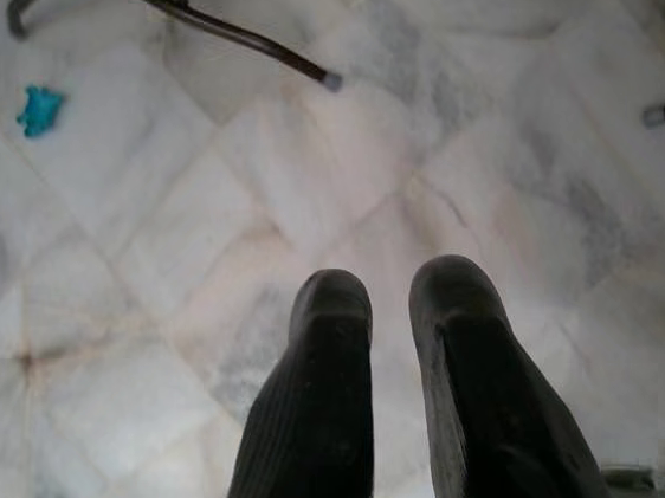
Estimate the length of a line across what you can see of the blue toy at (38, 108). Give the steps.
Real size ≈ 9.3 cm
Edges: (27, 137), (46, 89)
Apparent size = sqrt((46 - 27)^2 + (137 - 89)^2) = 52 px
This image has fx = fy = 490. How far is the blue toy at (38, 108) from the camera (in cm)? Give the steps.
Depth = focal length * real size / apparent size = 490 * 9.3 / 52 = 87.6 cm
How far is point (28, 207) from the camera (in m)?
0.877
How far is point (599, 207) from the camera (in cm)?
68.9
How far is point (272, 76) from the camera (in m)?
0.813
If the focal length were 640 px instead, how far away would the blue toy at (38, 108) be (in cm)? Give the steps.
Depth = focal length * real size / apparent size = 640 * 9.3 / 52 = 114.5 cm
